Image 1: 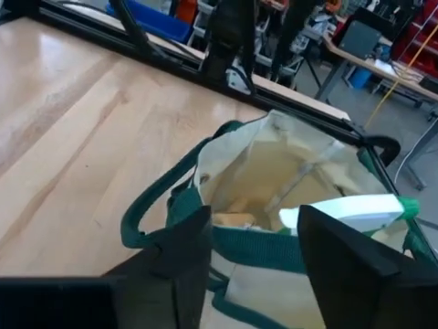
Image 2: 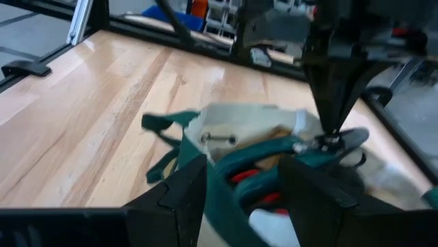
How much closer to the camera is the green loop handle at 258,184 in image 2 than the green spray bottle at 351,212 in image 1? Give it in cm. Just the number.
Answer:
2.4
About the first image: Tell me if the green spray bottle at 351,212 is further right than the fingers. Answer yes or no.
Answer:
yes
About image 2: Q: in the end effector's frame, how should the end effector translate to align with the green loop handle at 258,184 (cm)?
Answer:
1.4 right; 2.8 down
